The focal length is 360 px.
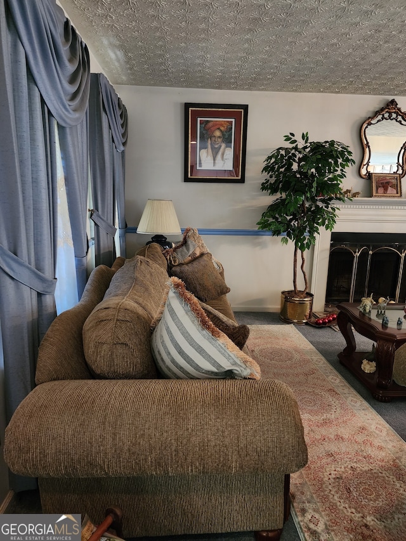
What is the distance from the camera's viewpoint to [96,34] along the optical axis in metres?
2.40

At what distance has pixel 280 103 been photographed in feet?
12.2

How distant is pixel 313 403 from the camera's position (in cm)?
224

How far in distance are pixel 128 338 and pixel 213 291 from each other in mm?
1741

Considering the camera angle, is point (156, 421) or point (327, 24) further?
point (327, 24)

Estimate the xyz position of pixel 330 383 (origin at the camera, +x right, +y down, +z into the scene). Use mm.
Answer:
(883, 780, 2500)

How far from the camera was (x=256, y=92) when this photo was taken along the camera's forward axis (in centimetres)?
367

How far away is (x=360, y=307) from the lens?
2709 mm

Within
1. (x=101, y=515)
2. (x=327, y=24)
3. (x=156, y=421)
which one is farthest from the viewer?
(x=327, y=24)

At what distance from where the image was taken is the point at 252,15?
2090mm

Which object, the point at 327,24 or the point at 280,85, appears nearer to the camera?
the point at 327,24

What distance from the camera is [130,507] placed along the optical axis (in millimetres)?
1163

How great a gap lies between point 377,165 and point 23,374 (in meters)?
3.82

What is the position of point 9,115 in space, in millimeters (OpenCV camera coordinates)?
(-646, -516, 1207)

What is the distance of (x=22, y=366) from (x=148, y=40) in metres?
2.26

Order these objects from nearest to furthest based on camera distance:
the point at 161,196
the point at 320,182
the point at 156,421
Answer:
the point at 156,421 < the point at 320,182 < the point at 161,196

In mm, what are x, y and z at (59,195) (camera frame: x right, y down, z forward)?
(-803, -418, 2023)

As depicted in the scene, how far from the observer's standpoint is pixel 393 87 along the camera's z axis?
3.45 m

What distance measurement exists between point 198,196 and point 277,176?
0.87 m

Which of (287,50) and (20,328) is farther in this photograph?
(287,50)

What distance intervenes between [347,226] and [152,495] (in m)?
3.45

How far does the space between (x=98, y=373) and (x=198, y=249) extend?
212cm

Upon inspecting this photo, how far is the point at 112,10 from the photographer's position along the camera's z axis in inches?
81.9
